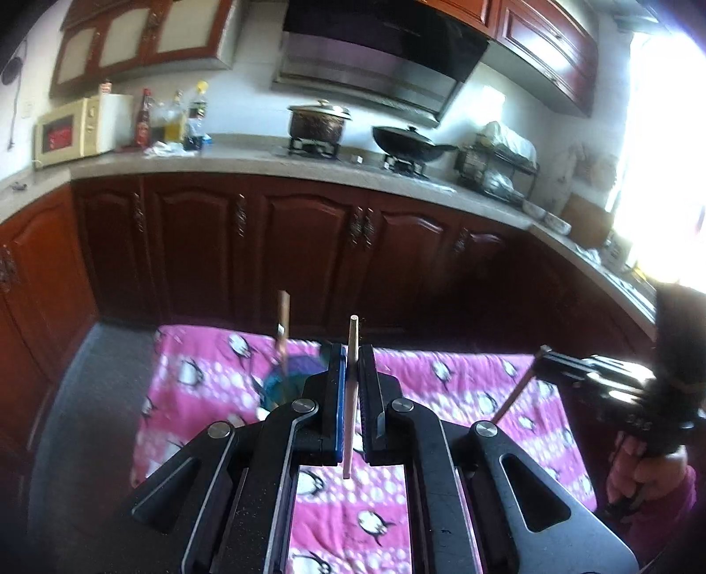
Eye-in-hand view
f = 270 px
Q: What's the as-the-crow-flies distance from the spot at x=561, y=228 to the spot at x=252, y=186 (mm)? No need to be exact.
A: 1439
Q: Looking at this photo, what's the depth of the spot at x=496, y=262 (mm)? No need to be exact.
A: 1150
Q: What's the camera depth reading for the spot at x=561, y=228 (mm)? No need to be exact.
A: 1070
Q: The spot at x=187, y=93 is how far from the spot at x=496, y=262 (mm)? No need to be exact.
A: 1617
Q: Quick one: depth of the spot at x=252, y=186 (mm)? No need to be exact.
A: 789
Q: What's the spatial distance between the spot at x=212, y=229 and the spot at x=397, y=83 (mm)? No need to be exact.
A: 1074
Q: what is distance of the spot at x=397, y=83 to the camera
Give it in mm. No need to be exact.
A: 1027
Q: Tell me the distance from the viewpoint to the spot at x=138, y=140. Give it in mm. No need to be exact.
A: 771
